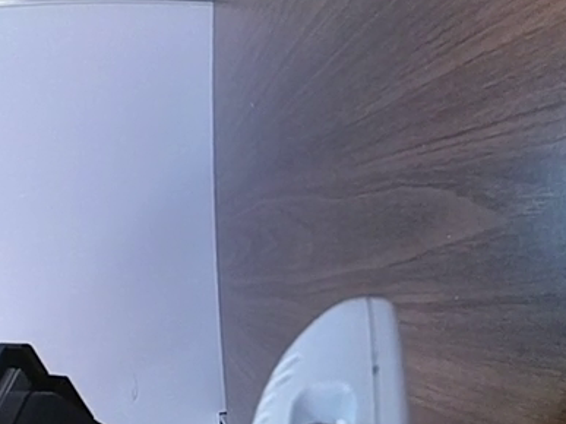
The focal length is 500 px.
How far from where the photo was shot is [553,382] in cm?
11.9

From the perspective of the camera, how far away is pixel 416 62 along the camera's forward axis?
19.0cm

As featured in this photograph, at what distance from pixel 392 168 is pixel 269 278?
23.0cm

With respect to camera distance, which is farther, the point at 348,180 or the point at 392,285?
the point at 348,180

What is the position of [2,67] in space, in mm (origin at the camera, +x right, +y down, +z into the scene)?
(-474, -246, 724)

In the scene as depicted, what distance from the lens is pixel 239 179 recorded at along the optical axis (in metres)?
0.55

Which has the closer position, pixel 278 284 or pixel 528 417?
pixel 528 417

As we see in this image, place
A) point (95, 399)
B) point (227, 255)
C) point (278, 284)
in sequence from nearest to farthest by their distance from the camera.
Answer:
point (278, 284), point (227, 255), point (95, 399)

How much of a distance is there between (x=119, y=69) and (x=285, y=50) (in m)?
0.51

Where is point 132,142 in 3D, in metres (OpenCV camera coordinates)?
(-0.242, -0.113, 0.771)

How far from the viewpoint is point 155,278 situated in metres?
0.76

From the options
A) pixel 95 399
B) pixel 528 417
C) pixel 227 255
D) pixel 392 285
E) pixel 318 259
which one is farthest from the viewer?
pixel 95 399

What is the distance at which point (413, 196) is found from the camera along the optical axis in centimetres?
19.6

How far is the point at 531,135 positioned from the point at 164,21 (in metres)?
0.80

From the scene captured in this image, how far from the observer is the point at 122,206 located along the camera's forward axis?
29.83 inches

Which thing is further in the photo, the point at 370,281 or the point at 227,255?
the point at 227,255

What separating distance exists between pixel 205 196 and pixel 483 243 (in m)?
0.67

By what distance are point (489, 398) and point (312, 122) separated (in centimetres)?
20.9

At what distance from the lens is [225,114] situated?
63.7 cm

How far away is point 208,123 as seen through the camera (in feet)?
2.63

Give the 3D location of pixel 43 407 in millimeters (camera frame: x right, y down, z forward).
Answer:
(-70, 55, 124)

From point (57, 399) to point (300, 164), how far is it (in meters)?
0.24

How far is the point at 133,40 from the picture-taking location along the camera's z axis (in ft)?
2.59
